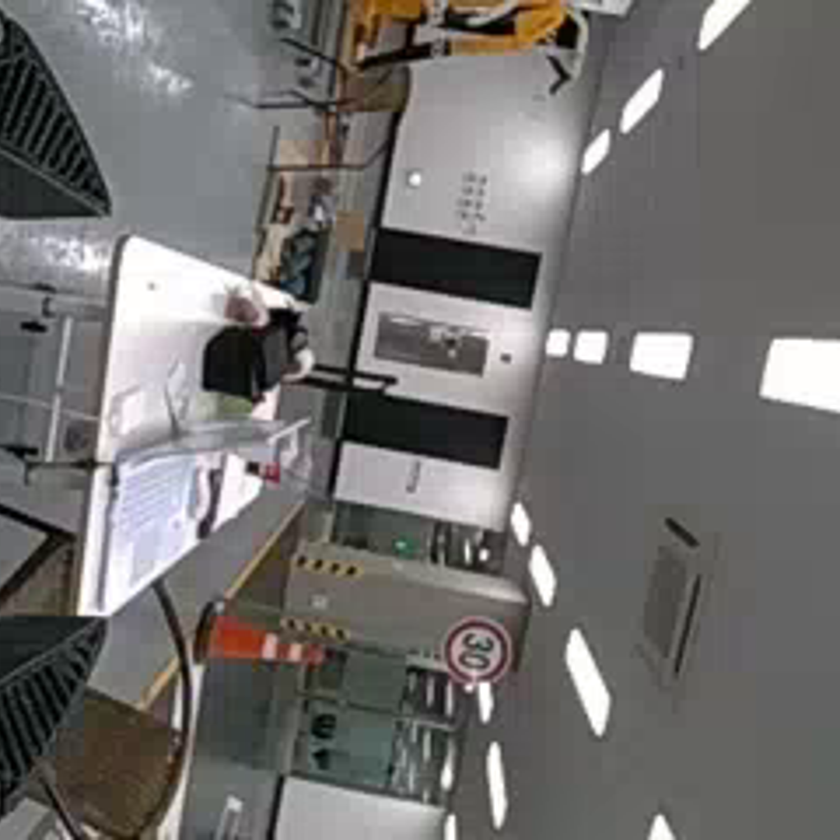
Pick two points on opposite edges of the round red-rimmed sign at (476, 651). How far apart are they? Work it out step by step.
Actual size ≈ 45.7 cm
Edges: (446, 651), (512, 651)
Apparent size = 512 - 446 = 66 px
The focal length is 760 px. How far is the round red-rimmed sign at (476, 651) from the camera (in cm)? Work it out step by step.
Distance = focal length * actual size / apparent size = 760 * 45.7 / 66 = 526.2 cm
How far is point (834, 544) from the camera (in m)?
2.720
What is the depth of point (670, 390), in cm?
479.0
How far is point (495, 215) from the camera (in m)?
9.029
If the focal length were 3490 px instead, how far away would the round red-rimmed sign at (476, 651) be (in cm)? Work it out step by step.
Distance = focal length * actual size / apparent size = 3490 * 45.7 / 66 = 2416.6 cm
